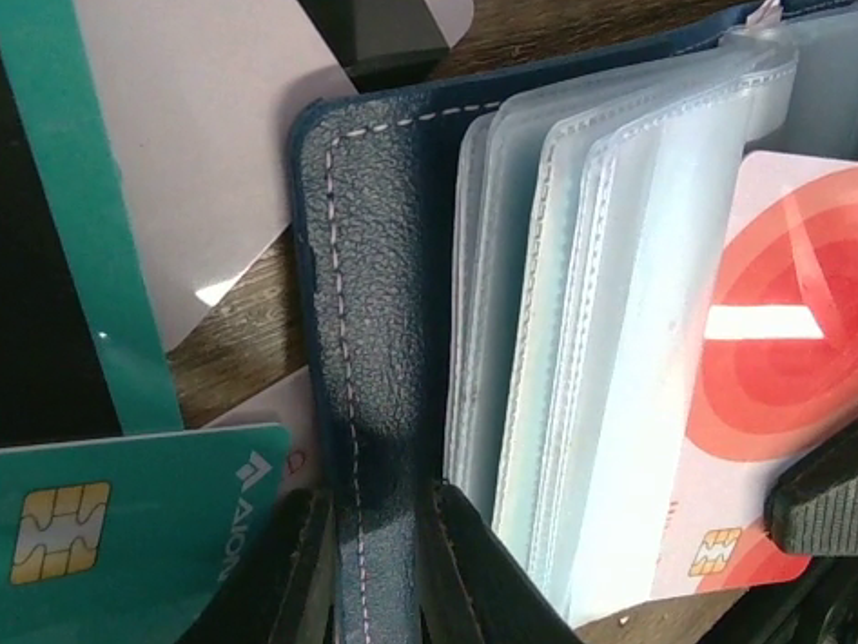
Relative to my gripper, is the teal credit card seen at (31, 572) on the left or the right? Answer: Left
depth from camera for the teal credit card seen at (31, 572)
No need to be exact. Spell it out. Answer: Seven centimetres
